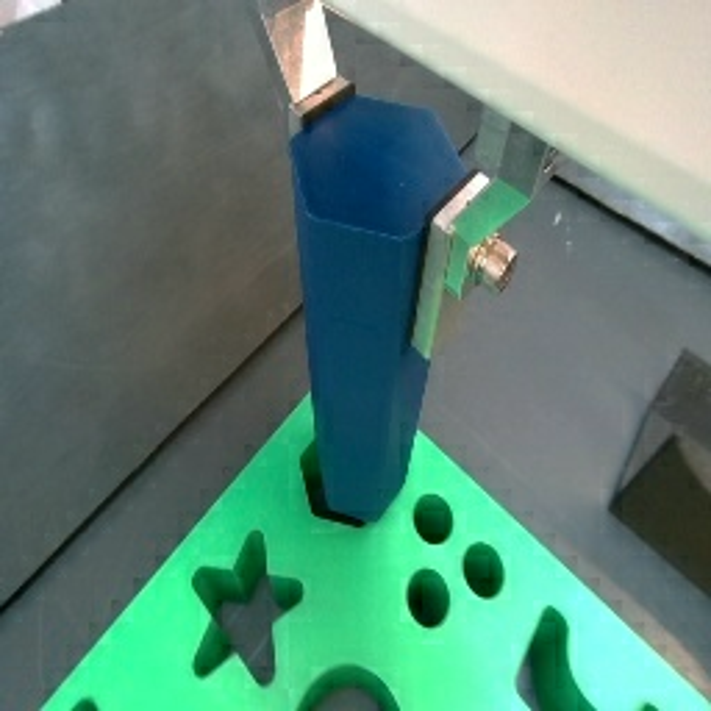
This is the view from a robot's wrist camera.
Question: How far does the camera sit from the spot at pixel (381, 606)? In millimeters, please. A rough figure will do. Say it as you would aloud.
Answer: Two hundred fourteen millimetres.

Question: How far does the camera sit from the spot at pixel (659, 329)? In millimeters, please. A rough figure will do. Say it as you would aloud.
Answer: Three hundred sixty-six millimetres.

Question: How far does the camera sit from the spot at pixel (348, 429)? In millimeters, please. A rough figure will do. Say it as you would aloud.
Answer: One hundred sixty-five millimetres.

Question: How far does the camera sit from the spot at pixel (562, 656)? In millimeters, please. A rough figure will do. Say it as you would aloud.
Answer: Two hundred eleven millimetres.

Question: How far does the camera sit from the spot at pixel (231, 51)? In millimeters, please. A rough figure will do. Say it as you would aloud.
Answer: Three hundred twenty-five millimetres.

